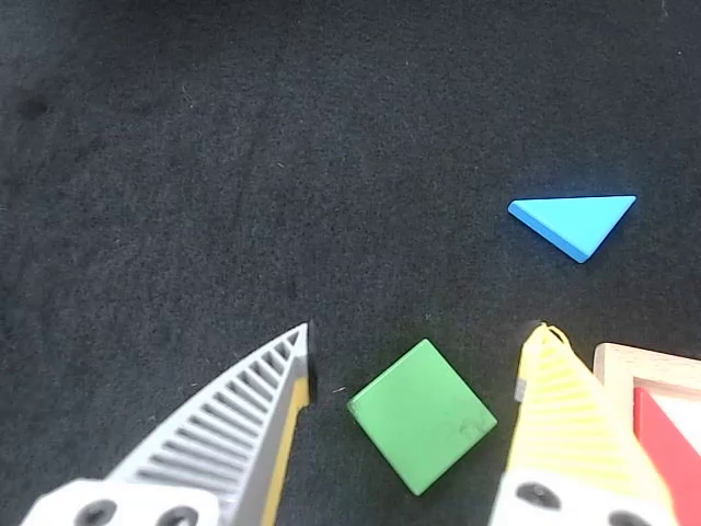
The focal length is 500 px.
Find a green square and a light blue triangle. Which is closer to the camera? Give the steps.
Green square: at (422, 414), depth: about 16.1 cm
Light blue triangle: at (575, 219), depth: about 18.7 cm
Depths: 16.1 < 18.7
Answer: green square
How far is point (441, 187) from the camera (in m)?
0.20
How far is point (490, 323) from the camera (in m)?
0.18
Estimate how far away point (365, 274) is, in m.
0.19
